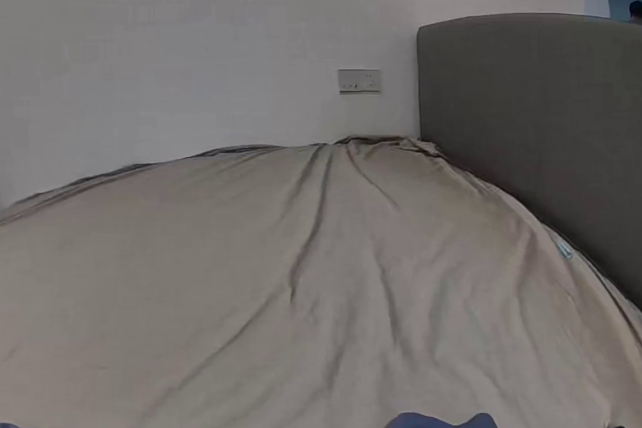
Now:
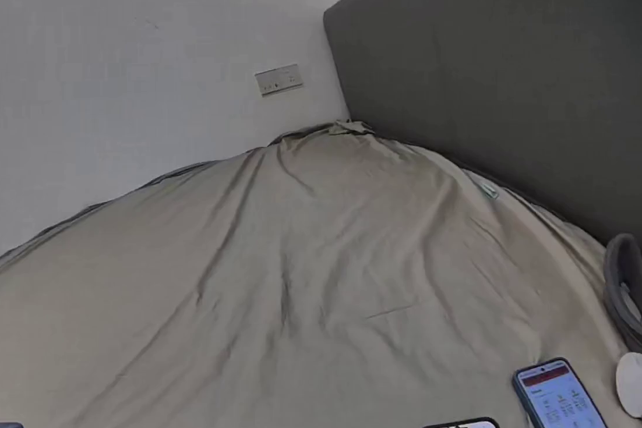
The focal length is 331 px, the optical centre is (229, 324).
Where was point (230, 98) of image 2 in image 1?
[306, 88]
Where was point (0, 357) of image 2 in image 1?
[27, 311]
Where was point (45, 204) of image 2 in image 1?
[86, 154]
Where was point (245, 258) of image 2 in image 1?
[338, 260]
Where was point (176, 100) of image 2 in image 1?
[251, 76]
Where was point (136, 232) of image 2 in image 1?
[197, 202]
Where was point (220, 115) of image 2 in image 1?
[293, 102]
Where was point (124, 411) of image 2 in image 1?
[210, 413]
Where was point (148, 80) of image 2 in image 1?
[227, 49]
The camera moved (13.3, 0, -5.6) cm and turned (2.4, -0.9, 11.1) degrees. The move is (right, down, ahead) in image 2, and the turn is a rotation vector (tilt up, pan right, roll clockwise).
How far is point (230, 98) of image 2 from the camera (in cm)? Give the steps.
Match in image 1: (306, 88)
Lens distortion: too large to triangulate
Depth by eye: about 114.0 cm
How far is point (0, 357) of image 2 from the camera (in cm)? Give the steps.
Match in image 1: (27, 311)
Lens distortion: too large to triangulate
Depth by eye: about 61.6 cm
